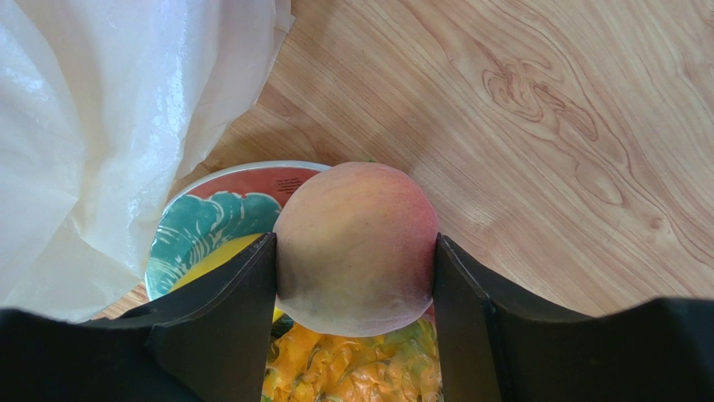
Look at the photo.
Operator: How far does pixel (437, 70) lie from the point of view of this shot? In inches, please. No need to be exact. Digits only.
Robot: 8
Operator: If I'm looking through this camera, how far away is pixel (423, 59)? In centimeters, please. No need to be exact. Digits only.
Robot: 20
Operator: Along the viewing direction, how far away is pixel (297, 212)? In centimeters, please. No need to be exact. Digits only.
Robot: 14
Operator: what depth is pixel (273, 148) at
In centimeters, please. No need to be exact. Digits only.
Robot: 23
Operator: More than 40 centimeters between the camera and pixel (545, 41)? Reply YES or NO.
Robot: NO
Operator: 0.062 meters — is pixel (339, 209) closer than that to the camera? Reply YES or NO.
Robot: NO
